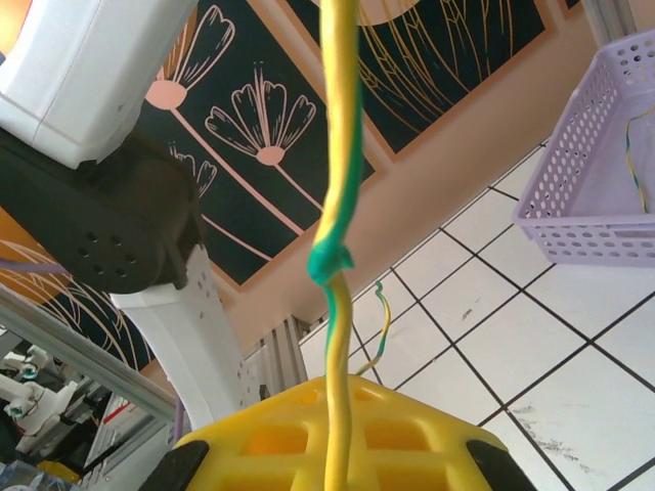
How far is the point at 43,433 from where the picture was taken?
3.761 feet

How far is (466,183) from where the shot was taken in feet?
2.345

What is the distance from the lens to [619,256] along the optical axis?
387 millimetres

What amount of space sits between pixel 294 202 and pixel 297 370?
0.269m

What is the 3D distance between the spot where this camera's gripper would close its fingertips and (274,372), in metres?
0.594

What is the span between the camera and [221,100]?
58.4 centimetres

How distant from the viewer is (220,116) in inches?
23.31

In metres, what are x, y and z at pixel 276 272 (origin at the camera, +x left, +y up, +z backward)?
(0.089, -0.040, -0.713)

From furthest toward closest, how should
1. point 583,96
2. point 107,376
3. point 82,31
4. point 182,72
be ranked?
1. point 107,376
2. point 182,72
3. point 583,96
4. point 82,31

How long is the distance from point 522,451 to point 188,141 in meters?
0.560

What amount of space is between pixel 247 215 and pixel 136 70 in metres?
0.464

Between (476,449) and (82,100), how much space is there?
0.224 m

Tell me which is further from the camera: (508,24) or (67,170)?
(508,24)

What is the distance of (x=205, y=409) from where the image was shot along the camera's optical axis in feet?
1.170

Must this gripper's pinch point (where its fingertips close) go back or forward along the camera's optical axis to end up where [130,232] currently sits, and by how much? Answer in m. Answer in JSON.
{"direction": "forward", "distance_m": 0.132}

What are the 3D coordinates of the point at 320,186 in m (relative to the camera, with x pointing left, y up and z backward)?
(0.011, 0.104, -0.667)

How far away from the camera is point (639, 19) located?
2.047 feet

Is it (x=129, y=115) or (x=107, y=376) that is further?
(x=107, y=376)

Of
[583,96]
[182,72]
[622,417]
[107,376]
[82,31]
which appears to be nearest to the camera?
[82,31]

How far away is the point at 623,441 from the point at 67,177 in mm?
417

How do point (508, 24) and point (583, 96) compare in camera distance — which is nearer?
point (583, 96)

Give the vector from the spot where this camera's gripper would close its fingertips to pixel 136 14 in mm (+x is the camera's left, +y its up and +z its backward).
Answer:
(89, 141, -89)

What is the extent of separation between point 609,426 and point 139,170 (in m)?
0.397

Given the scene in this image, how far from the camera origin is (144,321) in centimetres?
28.6

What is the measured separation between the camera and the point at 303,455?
0.199 feet

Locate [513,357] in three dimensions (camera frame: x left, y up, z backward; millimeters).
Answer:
(-189, -110, -409)

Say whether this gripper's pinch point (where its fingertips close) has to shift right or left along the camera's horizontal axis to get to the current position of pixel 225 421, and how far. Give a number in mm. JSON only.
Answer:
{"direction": "left", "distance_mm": 20}
